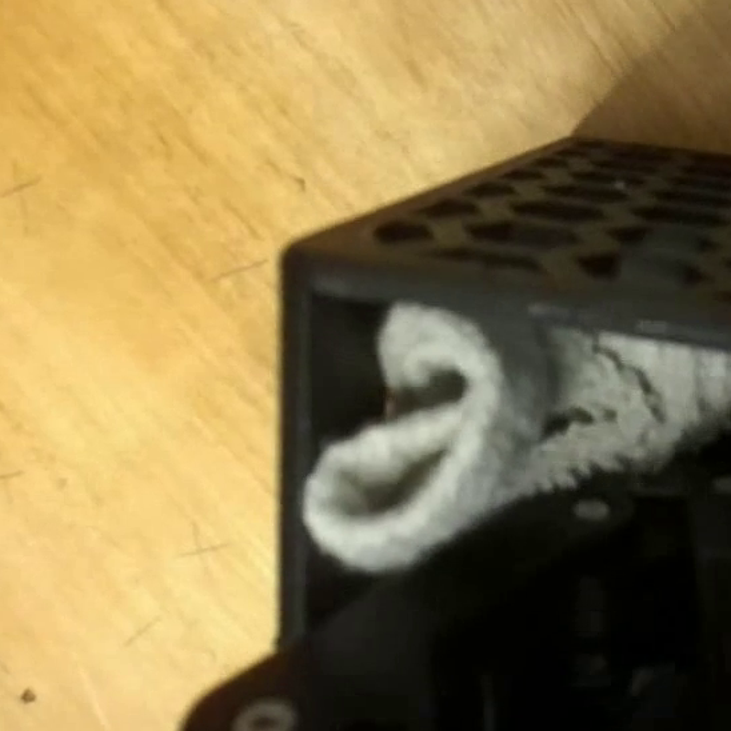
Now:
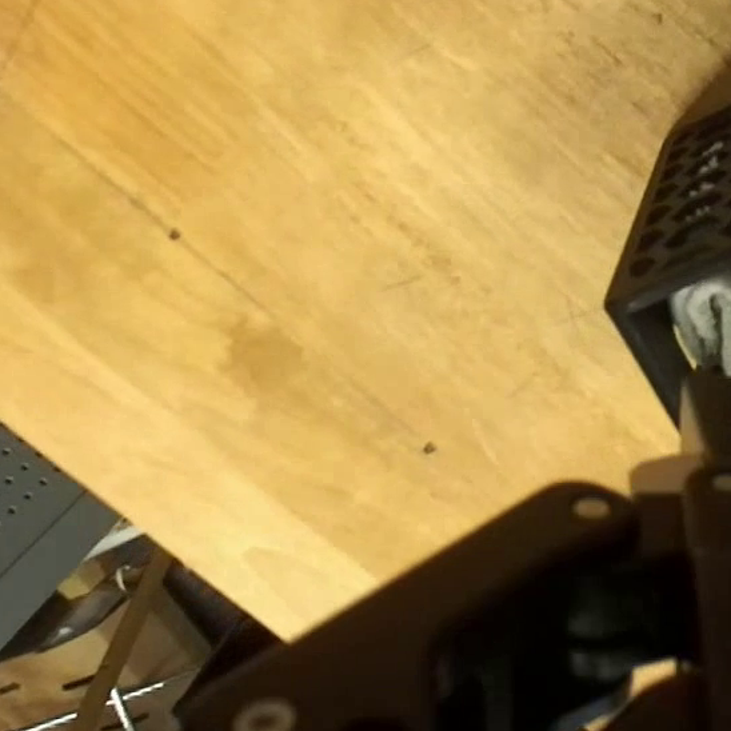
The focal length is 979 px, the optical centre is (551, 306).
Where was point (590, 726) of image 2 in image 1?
on the gripper
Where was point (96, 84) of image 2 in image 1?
out of view
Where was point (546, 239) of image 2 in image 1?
[168, 445]
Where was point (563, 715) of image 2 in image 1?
on the gripper
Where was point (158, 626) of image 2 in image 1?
out of view
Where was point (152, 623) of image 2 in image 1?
out of view
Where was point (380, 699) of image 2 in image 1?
on the gripper
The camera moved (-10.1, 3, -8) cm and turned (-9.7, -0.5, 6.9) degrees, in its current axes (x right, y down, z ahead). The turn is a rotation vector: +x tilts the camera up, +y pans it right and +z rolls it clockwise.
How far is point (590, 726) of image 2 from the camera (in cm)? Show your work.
In image 1: it moves with the camera, so can't triangulate
Estimated depth ≈ 11.8 cm
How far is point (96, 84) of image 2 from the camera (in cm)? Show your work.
In image 1: out of view, so can't triangulate
Estimated depth ≈ 37.2 cm
